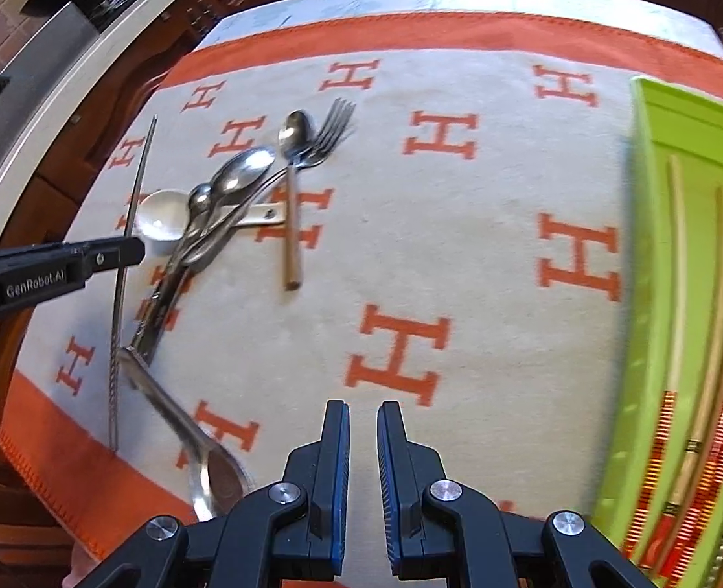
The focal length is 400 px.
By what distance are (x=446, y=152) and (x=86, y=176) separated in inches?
19.62

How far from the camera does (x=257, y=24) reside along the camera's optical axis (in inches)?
16.78

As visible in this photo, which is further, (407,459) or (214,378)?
(214,378)

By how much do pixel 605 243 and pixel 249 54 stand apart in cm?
40.3

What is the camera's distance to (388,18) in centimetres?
33.1

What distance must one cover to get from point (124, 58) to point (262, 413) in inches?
22.60

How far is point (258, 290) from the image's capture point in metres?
0.236

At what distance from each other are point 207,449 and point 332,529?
0.158 m

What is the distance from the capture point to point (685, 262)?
0.537 feet

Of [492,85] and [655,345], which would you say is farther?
[492,85]

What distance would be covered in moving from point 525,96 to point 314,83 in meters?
0.175

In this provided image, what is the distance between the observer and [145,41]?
46.6cm

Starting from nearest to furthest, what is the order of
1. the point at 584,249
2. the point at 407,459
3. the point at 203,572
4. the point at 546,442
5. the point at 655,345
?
the point at 203,572, the point at 407,459, the point at 655,345, the point at 546,442, the point at 584,249

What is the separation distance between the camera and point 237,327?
230 millimetres

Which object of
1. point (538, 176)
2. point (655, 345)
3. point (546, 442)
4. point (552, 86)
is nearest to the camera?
point (655, 345)

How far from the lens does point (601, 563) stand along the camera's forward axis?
0.051m

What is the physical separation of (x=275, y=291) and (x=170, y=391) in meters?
0.094

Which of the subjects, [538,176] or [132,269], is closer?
[538,176]

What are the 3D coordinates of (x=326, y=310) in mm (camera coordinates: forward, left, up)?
(217, 19, -9)

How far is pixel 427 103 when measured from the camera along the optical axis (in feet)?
0.856

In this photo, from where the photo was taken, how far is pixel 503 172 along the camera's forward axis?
0.219 m

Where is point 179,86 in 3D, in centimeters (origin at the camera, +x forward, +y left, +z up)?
(40.3, 22.1, 25.7)

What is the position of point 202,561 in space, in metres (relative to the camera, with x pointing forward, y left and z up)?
(0.059, 0.031, -0.050)
